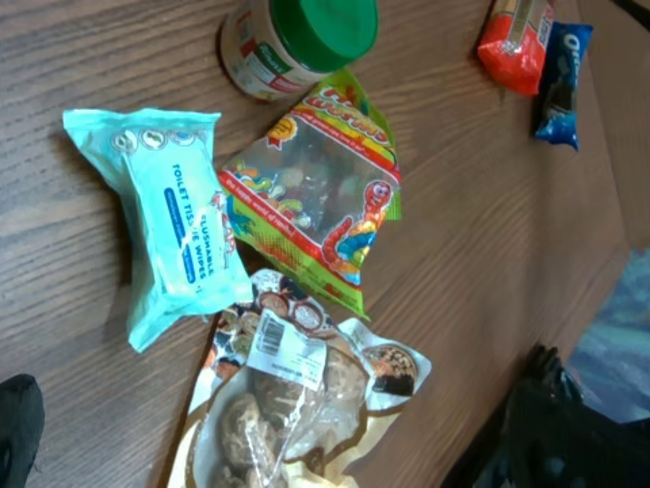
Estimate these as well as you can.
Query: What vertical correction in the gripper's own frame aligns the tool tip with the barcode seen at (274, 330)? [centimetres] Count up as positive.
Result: -10.1
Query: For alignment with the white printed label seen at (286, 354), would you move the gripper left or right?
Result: right
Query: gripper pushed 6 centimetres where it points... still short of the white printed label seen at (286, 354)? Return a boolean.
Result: true
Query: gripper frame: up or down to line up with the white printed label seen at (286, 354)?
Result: down
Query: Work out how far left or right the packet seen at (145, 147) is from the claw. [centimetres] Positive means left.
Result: 6.1
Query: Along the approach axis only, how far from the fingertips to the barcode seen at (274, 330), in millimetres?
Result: 158
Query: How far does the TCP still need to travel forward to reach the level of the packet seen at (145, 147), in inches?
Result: 5.8
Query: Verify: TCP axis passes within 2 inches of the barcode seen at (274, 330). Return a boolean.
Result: false
